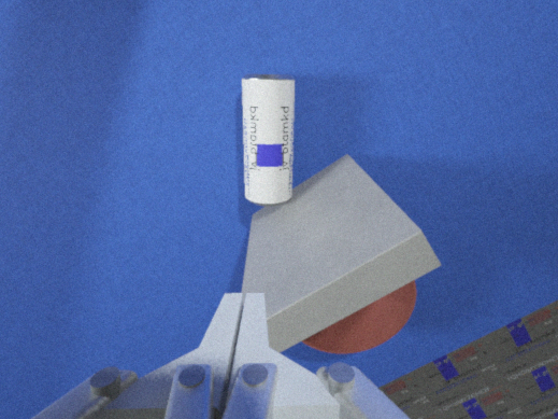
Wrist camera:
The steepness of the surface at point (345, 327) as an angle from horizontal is 81 degrees.
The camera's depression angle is 66 degrees.
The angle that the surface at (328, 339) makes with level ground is 84 degrees.
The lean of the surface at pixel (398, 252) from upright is 89 degrees.
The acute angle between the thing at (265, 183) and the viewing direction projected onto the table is 3 degrees.
